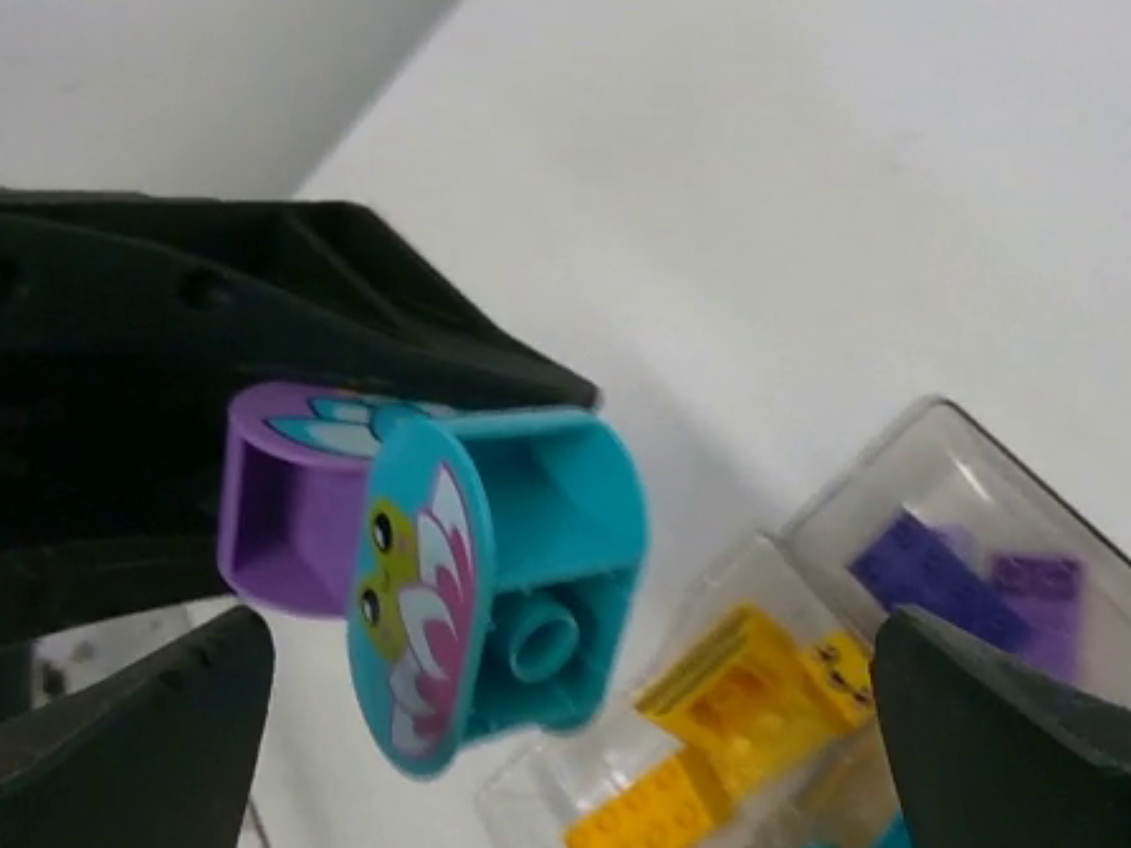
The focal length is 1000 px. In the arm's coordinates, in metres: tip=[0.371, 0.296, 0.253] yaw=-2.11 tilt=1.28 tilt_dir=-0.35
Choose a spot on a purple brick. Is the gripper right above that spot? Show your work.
Purple brick: pixel (1041, 586)
Going straight down, the gripper lands at: (622, 653)
Error right in the image ≈ 0.042 m
Error up in the image ≈ 0.060 m
Image right, in the arm's axes = (cos(yaw), sin(yaw)) = (cos(-2.11), sin(-2.11)) = (-0.513, -0.858)
Image up, in the arm's axes = (-sin(yaw), cos(yaw)) = (0.858, -0.513)
Move = error right * image right + error up * image up = 0.042 * (-0.513, -0.858) + 0.060 * (0.858, -0.513) = (0.030, -0.067) m
Target = tip + move = (0.371, 0.296) + (0.030, -0.067) = (0.401, 0.229) m
Distance to move = sqrt(0.030^2 + (-0.067)^2) = 0.073 m
Lined up (within 0.02 m)? 0.073 >= 0.02, so no
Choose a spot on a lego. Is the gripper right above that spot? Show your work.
Lego: pixel (631, 844)
Going straight down, the gripper lands at: (622, 653)
Error right in the image ≈ -0.118 m
Error up in the image ≈ -0.021 m
Image right, in the arm's axes = (cos(yaw), sin(yaw)) = (cos(-2.11), sin(-2.11)) = (-0.513, -0.858)
Image up, in the arm's axes = (-sin(yaw), cos(yaw)) = (0.858, -0.513)
Move = error right * image right + error up * image up = -0.118 * (-0.513, -0.858) + (-0.021) * (0.858, -0.513) = (0.043, 0.112) m
Target = tip + move = (0.371, 0.296) + (0.043, 0.112) = (0.414, 0.408) m
Distance to move = sqrt(0.043^2 + 0.112^2) = 0.120 m
Lined up (within 0.02 m)? 0.120 >= 0.02, so no
